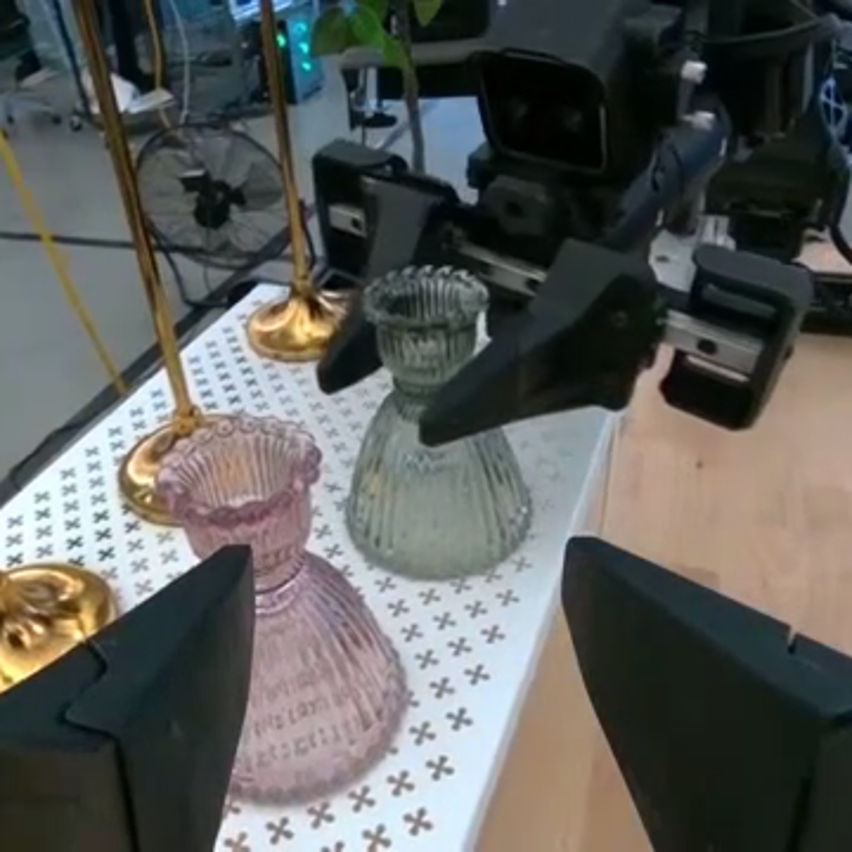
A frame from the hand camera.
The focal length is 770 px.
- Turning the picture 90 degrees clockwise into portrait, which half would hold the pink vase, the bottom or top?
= top
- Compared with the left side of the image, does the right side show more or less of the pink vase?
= less
